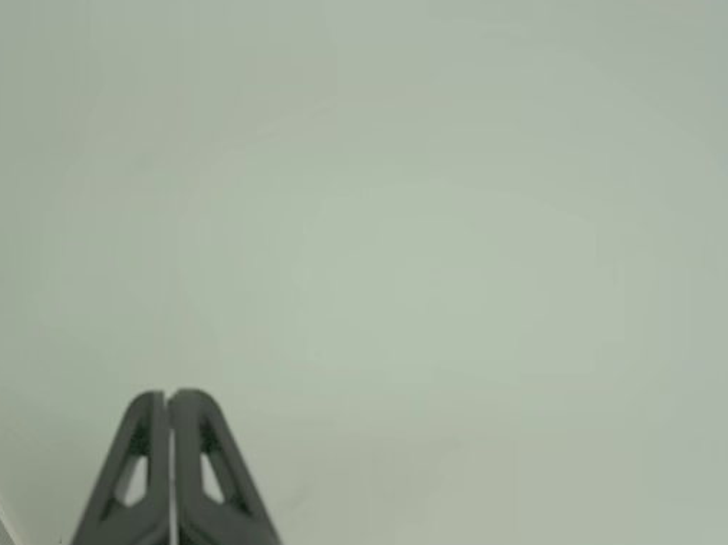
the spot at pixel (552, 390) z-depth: 30.8 in
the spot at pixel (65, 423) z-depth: 28.3 in
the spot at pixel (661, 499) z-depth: 34.1 in
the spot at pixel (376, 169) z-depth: 25.7 in
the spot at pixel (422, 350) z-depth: 29.1 in
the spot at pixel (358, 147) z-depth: 25.2 in
